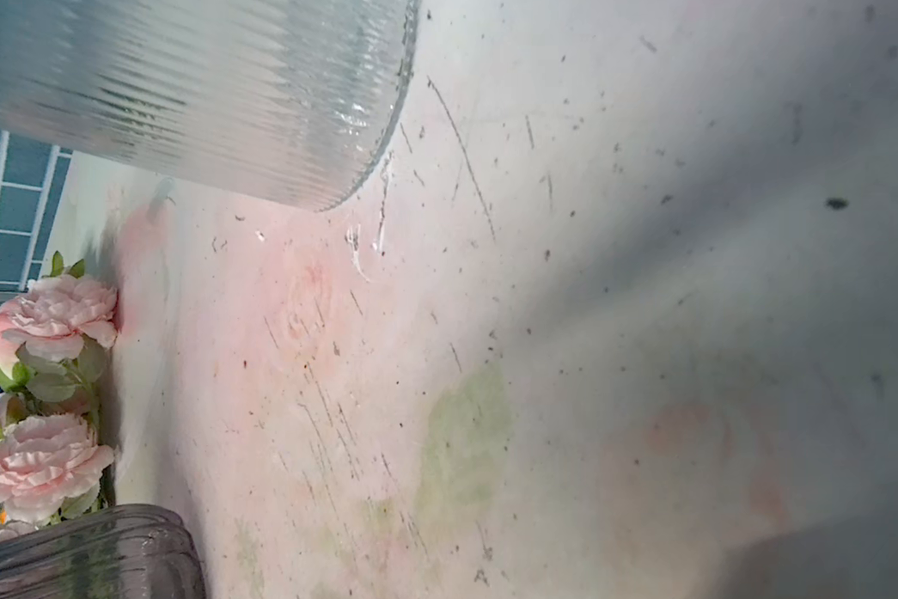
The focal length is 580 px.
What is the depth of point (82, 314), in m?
0.398
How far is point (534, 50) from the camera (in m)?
0.132
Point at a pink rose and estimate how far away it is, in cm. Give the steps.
Location: (45, 464)
Opposite edges: (18, 422), (63, 502)
Apparent size = √((63 − 18)² + (502 − 422)²) = 92 px
Actual size ≈ 6.0 cm
Depth = focal length × actual size / apparent size = 580 × 6.0 / 92 = 37.8 cm
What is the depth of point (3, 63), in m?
0.132
